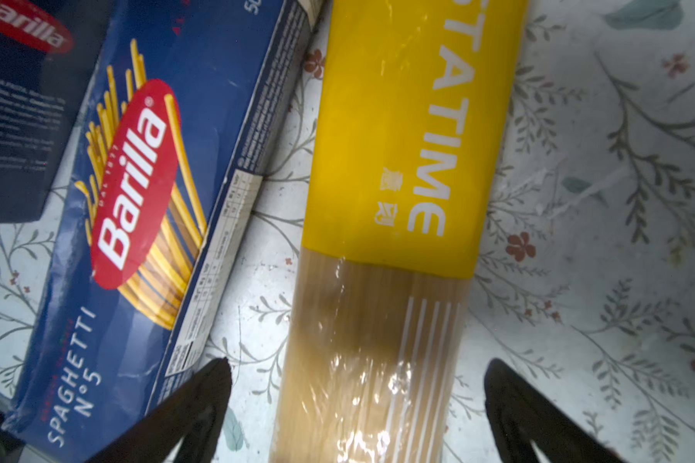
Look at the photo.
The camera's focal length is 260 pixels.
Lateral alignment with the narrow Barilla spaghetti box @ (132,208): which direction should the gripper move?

Left.

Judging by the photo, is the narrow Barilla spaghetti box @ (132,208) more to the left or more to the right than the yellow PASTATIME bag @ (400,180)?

Left.

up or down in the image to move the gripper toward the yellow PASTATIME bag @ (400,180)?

Up.

